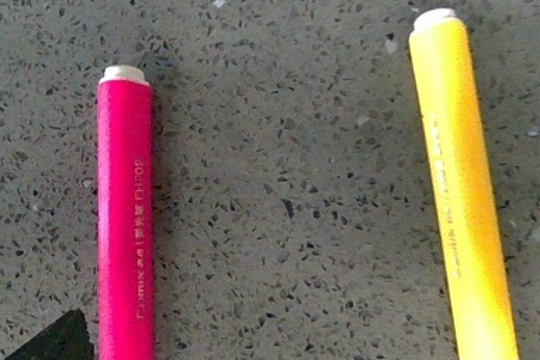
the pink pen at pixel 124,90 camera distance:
16 centimetres.
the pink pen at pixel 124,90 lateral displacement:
Left by 5 centimetres.
